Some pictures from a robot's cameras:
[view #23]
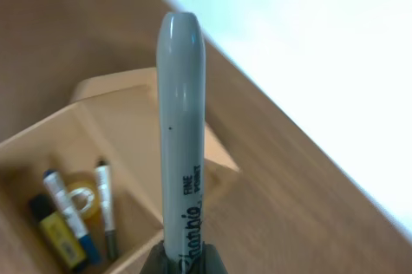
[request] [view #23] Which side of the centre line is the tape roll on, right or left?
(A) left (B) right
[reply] A
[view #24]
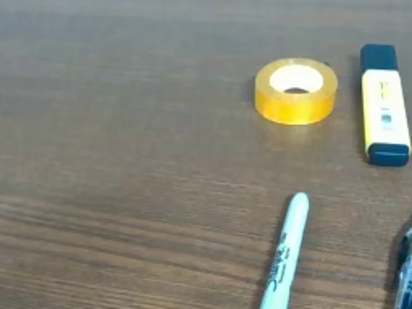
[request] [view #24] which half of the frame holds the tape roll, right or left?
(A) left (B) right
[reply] B
